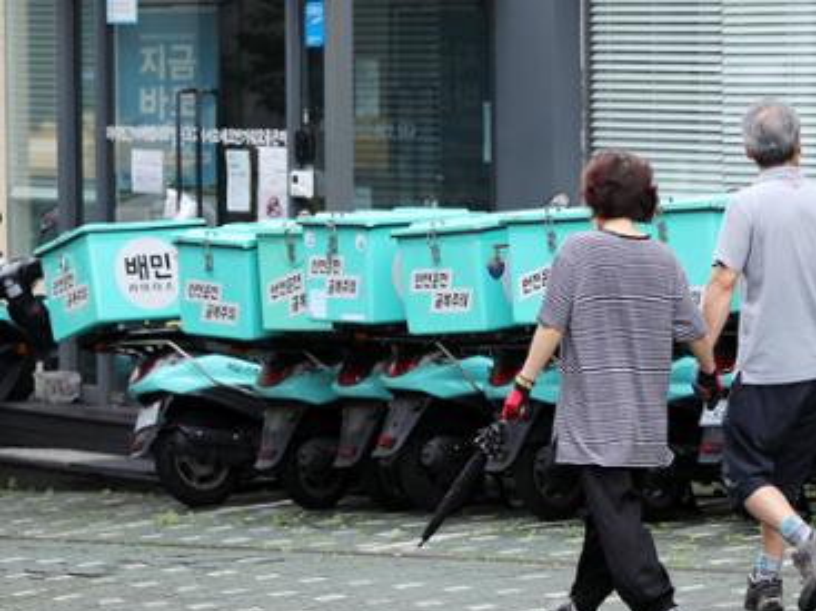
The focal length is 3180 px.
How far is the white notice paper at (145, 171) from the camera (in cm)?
1889.1
